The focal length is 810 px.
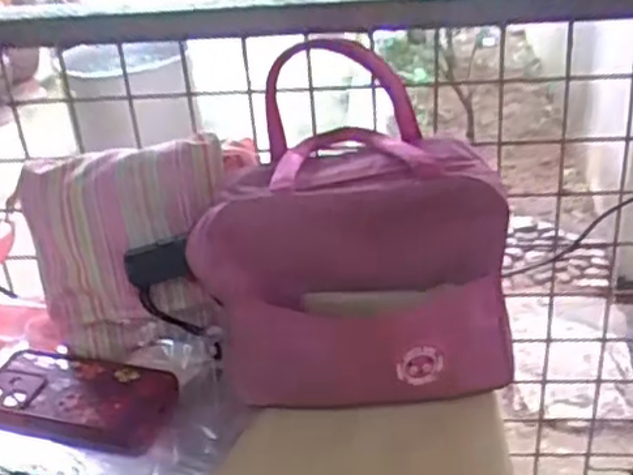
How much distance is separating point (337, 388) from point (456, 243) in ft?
0.49

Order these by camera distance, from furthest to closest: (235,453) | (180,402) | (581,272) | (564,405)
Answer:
(564,405), (581,272), (180,402), (235,453)

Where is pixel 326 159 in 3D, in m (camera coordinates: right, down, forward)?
(0.009, -0.068, 0.711)

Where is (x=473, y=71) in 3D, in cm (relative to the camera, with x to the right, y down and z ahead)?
(15.8, -16.8, 82.2)

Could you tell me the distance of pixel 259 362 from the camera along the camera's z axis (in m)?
0.64

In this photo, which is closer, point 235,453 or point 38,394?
point 235,453

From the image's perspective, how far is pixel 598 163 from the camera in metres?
0.80

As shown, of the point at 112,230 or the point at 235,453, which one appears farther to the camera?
the point at 112,230

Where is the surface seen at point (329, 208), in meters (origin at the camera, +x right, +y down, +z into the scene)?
(0.010, -0.022, 0.620)

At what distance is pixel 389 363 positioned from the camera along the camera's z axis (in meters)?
0.64

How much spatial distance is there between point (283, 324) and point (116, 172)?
216 mm

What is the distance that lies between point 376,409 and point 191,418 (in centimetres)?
15.8

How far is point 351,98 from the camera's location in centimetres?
79.4

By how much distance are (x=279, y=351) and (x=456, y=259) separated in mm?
159

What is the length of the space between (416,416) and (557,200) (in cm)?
27.5

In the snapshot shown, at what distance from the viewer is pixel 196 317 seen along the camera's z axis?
728 mm

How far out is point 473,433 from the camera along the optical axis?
633 mm

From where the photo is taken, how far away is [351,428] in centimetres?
64.6

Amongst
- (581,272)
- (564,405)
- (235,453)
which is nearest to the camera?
(235,453)

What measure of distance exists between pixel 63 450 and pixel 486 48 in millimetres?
532

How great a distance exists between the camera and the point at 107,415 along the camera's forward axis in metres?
0.67

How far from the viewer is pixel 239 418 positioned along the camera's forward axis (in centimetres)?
68.5

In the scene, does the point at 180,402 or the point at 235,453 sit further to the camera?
the point at 180,402
